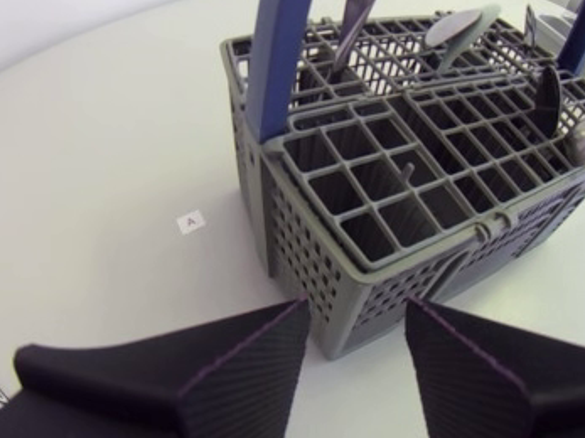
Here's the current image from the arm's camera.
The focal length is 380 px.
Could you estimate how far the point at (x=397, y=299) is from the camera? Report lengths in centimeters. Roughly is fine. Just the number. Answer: 16
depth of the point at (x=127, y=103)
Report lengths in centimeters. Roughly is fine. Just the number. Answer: 33
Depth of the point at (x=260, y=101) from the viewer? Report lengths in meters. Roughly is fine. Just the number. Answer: 0.13
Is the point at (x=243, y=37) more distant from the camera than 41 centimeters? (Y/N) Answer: N
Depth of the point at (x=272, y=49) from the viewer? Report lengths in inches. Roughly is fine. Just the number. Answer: 4
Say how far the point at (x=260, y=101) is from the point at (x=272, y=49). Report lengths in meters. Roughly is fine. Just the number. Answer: 0.02
